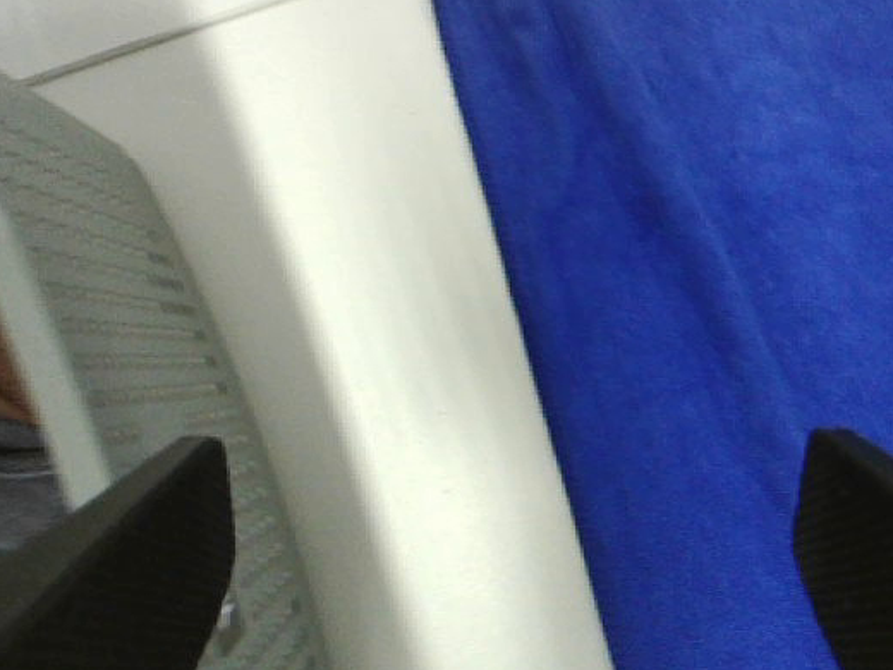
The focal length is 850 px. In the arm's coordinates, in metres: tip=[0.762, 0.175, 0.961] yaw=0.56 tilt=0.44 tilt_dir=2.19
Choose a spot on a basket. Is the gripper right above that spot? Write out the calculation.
Basket: at (86, 344)
Spot straight below the gripper: (514, 392)
Error right in the picture ≈ -0.115 m
Error up in the picture ≈ 0.019 m
Picture right, in the arm's axes = (cos(yaw), sin(yaw)) = (cos(0.56), sin(0.56)) = (0.847, 0.531)
Picture up, in the arm's axes = (-sin(yaw), cos(yaw)) = (-0.531, 0.847)
Move = error right · picture right + error up · picture up = -0.115 · (0.847, 0.531) + 0.019 · (-0.531, 0.847) = (-0.107, -0.045) m
New position = tip + move = (0.762, 0.175) + (-0.107, -0.045) = (0.655, 0.130) m
Distance to move = √((-0.107)² + (-0.045)²) = 0.116 m
Lined up (within 0.02 m)? 0.116 ≥ 0.02, so no
